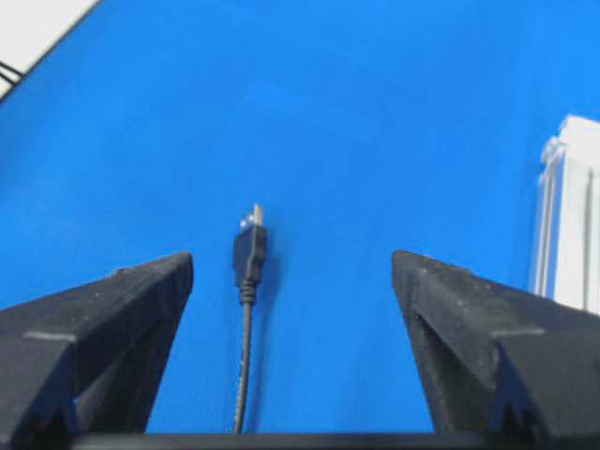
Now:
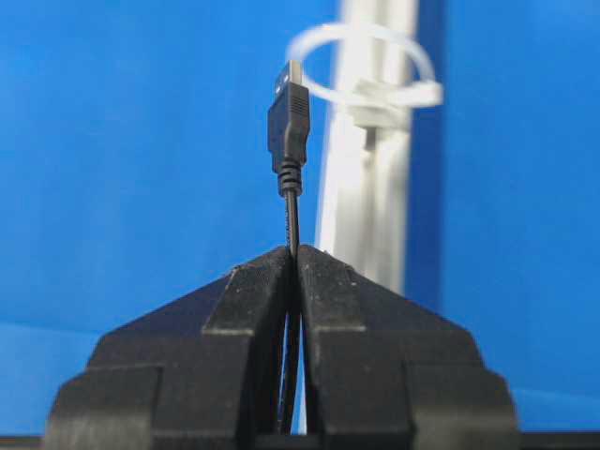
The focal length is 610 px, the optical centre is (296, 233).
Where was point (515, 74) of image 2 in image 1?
out of view
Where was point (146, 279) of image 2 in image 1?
out of view
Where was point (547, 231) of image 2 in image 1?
out of view
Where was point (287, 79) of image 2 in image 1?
moved
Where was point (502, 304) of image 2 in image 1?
out of view
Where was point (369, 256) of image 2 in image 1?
out of view
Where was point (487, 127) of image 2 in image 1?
out of view
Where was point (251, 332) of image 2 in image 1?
on the gripper
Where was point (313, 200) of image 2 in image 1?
out of view
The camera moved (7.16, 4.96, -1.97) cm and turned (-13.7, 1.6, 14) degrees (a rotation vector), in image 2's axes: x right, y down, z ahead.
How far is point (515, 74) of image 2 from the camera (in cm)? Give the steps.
Match in image 1: out of view, so can't triangulate
Depth by eye: about 28.8 cm
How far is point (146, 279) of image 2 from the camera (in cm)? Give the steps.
Match in image 1: out of view, so can't triangulate
Depth by eye: about 24.4 cm
